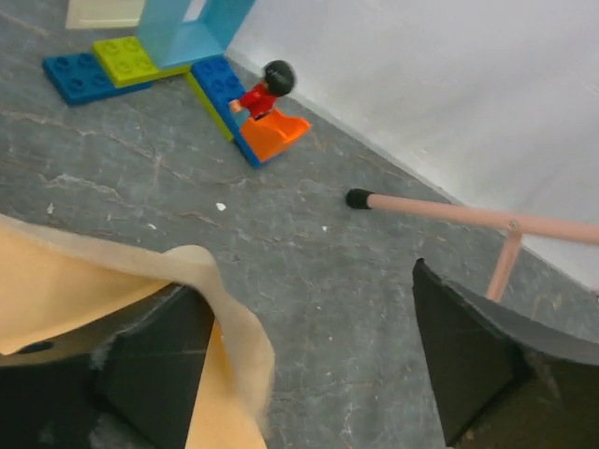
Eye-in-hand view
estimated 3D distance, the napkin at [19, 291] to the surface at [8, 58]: 15.6 cm
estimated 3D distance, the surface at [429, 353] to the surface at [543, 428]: 6.5 cm
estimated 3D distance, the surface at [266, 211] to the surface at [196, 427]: 16.6 cm
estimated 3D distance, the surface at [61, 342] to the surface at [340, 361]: 27.0 cm
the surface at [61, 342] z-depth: 8.0 cm
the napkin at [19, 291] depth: 22.4 cm
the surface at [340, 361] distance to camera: 32.3 cm
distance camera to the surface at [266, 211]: 33.7 cm
